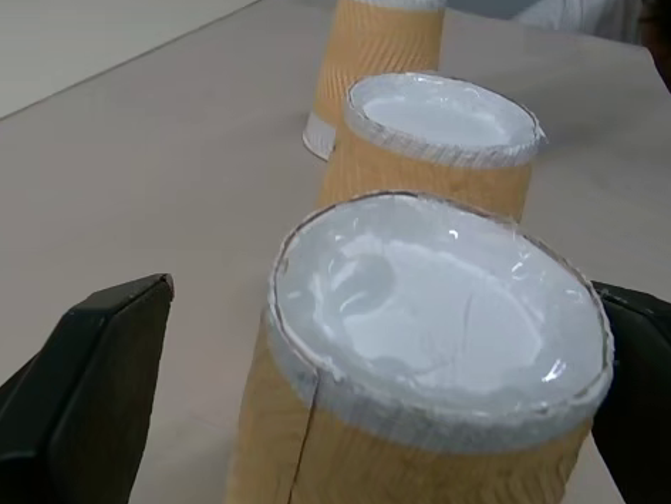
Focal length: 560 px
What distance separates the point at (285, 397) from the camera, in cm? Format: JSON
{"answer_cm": 7.3}
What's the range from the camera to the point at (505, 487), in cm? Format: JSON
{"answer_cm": 7.0}
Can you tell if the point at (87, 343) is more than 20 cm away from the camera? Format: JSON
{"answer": false}
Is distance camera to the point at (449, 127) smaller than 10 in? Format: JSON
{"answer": true}
